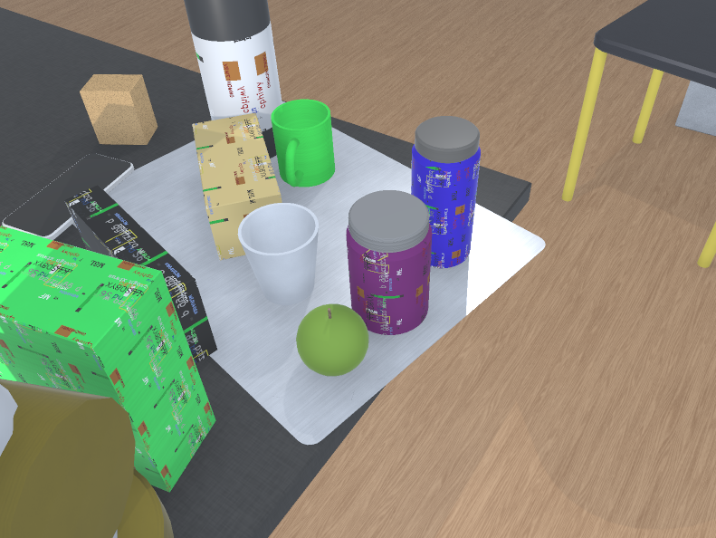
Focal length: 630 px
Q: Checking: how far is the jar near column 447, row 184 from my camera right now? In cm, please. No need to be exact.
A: 55 cm.
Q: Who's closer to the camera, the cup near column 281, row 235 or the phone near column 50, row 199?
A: The cup.
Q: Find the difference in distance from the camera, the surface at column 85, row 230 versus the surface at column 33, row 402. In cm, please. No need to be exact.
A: 26 cm.
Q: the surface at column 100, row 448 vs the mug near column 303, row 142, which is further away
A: The mug near column 303, row 142.
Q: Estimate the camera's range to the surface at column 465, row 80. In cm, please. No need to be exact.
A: 224 cm.
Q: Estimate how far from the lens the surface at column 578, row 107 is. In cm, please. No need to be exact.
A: 208 cm.
